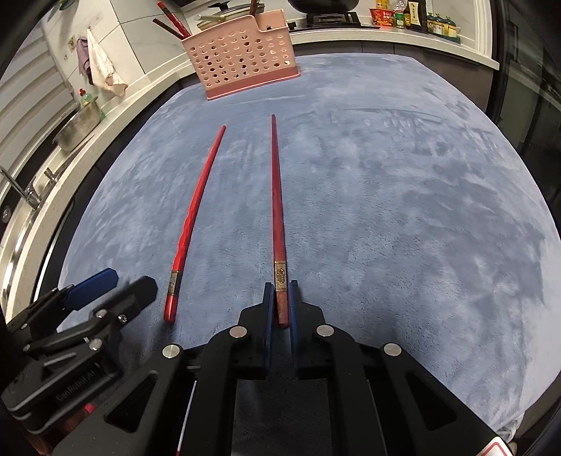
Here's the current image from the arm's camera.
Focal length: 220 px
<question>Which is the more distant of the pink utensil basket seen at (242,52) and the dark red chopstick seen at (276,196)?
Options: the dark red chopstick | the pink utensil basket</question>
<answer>the pink utensil basket</answer>
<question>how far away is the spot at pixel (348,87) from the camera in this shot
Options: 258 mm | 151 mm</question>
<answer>258 mm</answer>
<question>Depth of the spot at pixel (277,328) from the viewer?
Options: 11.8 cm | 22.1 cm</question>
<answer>11.8 cm</answer>
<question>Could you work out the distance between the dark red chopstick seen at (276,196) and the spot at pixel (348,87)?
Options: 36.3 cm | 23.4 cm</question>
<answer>23.4 cm</answer>
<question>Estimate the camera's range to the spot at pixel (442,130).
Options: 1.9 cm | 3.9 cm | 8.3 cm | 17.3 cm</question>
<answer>17.3 cm</answer>
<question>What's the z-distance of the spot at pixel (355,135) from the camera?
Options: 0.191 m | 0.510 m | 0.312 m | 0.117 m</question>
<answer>0.191 m</answer>
